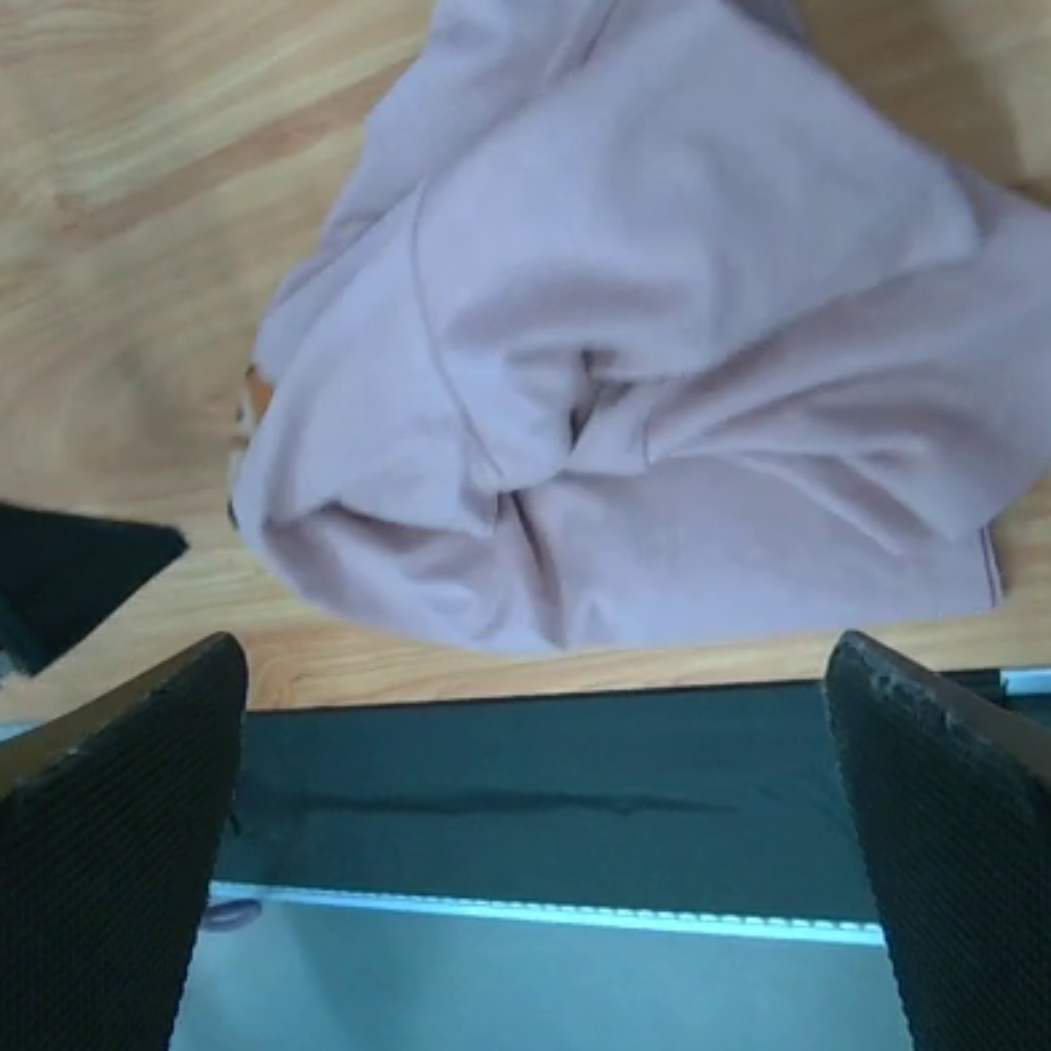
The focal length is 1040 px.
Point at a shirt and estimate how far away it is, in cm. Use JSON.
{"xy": [691, 335], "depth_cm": 33.7}
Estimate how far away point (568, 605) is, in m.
0.441
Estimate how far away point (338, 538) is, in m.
0.436
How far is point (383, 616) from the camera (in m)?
0.451
